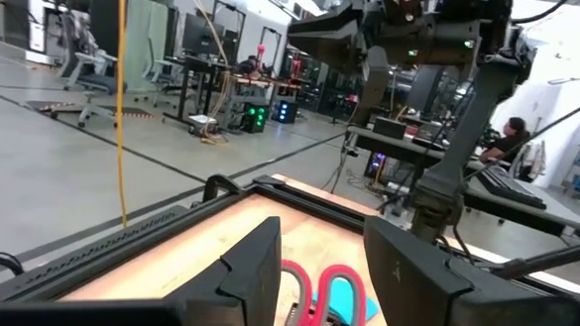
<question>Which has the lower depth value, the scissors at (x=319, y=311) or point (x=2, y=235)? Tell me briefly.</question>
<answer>The scissors at (x=319, y=311) is the nearer one.</answer>
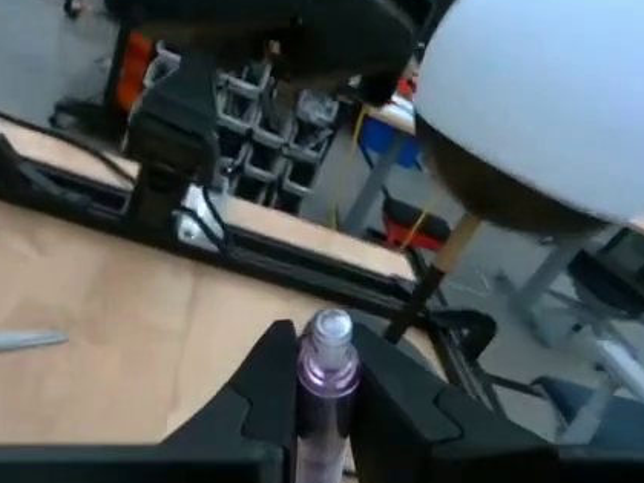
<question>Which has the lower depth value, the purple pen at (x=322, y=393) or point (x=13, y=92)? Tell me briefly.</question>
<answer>The purple pen at (x=322, y=393) is the nearer one.</answer>
